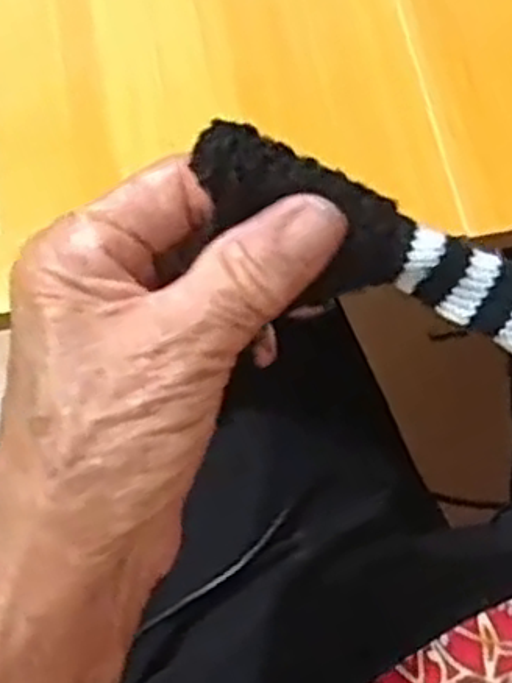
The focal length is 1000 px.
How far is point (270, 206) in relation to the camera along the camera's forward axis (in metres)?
0.256

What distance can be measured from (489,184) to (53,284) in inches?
8.28

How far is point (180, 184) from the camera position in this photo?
0.863 ft

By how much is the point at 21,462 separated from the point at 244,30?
269mm

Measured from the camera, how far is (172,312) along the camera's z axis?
0.810 ft

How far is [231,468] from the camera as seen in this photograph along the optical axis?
413mm

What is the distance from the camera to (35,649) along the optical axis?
239 millimetres

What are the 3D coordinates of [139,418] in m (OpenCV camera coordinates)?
(-0.028, 0.018, 0.237)

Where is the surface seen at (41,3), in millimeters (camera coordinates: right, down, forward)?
(-96, -152, 447)

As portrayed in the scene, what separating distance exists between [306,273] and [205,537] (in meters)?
0.184

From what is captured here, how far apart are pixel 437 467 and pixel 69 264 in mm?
408

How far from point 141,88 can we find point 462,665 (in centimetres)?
26.6

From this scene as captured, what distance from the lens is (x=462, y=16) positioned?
1.435ft

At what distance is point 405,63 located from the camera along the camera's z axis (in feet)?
1.400

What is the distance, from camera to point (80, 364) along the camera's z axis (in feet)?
0.794

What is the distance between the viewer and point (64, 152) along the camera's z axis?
414 millimetres

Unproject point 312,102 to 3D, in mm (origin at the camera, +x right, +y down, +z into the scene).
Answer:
(24, -101, 423)

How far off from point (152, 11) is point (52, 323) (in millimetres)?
244
